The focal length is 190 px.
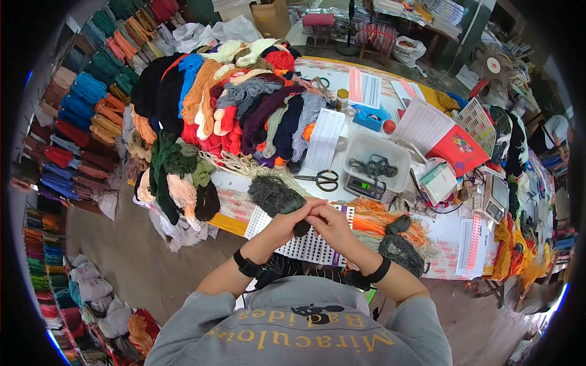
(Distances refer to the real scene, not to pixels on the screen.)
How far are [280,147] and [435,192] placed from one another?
2.352ft

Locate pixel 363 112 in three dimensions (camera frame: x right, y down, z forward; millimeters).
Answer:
(348, -376, 872)

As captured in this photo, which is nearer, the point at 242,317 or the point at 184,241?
the point at 242,317

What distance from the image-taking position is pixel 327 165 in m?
0.850

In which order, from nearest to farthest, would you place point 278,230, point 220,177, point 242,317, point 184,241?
point 242,317 < point 278,230 < point 220,177 < point 184,241

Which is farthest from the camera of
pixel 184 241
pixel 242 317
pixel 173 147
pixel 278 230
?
pixel 184 241

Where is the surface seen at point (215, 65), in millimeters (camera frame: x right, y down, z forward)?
(-404, -609, 745)

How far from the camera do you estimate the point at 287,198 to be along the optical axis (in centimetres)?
39.2

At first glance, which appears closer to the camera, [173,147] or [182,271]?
[173,147]

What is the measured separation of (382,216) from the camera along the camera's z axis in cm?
74.6

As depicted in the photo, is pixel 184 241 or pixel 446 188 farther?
pixel 184 241

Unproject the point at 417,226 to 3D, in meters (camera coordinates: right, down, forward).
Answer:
(0.575, 0.196, 0.741)

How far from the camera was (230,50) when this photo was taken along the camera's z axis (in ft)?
2.965

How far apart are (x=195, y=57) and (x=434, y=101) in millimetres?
1509

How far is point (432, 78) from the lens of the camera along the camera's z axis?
170.4 centimetres

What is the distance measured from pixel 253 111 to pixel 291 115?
160mm

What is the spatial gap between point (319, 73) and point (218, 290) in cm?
121.0

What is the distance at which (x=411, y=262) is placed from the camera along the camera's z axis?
0.680 metres

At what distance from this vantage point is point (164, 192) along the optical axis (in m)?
0.772

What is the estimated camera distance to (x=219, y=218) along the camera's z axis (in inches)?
32.82

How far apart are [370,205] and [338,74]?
845 millimetres

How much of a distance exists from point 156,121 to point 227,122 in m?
0.447

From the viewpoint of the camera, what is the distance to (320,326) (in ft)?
0.779
